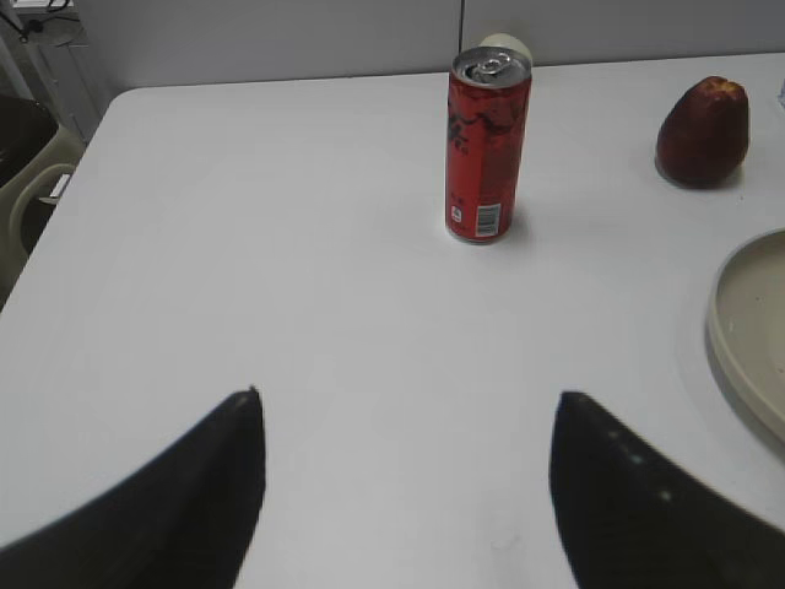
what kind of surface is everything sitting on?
it's all on a plain white tabletop.
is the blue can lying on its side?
no, it's red and standing upright
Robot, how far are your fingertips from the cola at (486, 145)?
I'd put it at 33.5 cm.
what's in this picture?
a red drink can, a dark red fruit-like object and part of a beige round dish sit on a white table, with two dark gripper fingers in the foreground.
